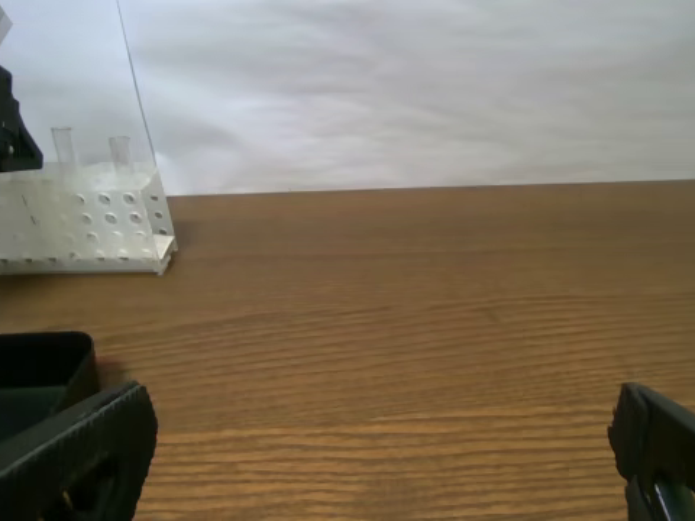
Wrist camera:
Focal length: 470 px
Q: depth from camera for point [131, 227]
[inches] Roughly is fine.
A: Approximately 18 inches.
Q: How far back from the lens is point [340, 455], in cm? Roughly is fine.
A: Looks like 29 centimeters.
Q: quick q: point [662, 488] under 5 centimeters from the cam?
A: No.
